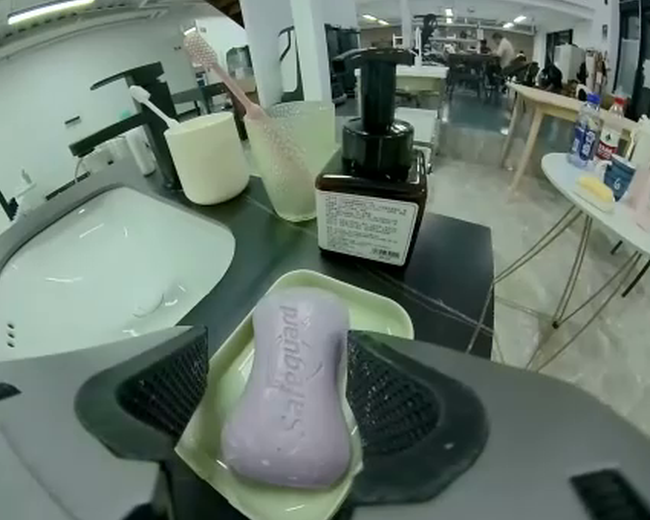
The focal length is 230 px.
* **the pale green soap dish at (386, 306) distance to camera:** 5.8 in
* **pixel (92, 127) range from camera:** 94.0 in
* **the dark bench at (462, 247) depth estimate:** 7.4 in
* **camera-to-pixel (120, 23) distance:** 68.3 in
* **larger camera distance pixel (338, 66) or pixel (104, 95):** pixel (104, 95)
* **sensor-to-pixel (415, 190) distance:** 5.1 in
